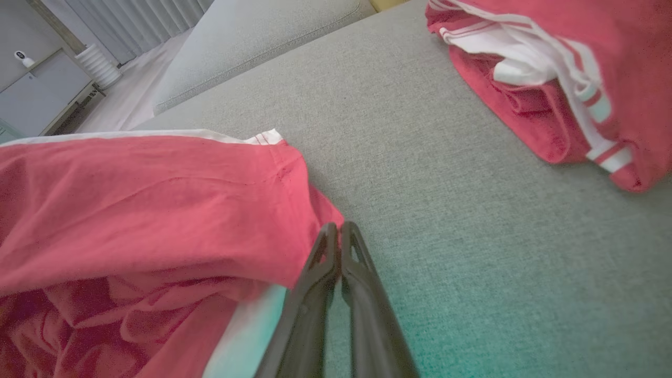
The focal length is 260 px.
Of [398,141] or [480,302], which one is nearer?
[480,302]

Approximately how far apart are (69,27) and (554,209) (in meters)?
4.241

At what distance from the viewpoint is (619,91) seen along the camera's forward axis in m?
0.109

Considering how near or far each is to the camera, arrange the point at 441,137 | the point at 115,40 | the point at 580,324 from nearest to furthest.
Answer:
the point at 580,324, the point at 441,137, the point at 115,40

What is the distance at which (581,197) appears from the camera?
0.123 meters

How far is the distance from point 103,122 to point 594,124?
2.689 metres

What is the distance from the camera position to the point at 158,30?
3011 mm

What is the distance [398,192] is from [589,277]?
95 mm

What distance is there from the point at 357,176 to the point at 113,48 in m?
4.490

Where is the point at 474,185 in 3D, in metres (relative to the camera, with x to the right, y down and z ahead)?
(0.076, -0.014, 0.142)

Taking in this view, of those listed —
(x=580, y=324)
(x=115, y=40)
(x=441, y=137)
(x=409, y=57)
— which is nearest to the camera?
(x=580, y=324)

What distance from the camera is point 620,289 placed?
0.335 feet

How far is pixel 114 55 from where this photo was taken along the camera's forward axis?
312.9 cm

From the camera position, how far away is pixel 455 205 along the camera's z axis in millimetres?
140

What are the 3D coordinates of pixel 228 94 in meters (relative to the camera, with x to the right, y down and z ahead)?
(-0.136, -0.145, 0.321)

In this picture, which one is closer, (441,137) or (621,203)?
(621,203)

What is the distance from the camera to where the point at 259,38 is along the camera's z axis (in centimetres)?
53.0

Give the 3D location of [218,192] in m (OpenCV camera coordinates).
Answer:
(-0.065, -0.009, 0.142)

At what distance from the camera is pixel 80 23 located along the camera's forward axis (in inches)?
107.45

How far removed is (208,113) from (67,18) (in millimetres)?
4032

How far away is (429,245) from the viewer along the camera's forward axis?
5.29 inches

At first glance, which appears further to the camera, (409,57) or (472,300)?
(409,57)

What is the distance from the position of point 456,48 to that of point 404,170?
12.5 centimetres
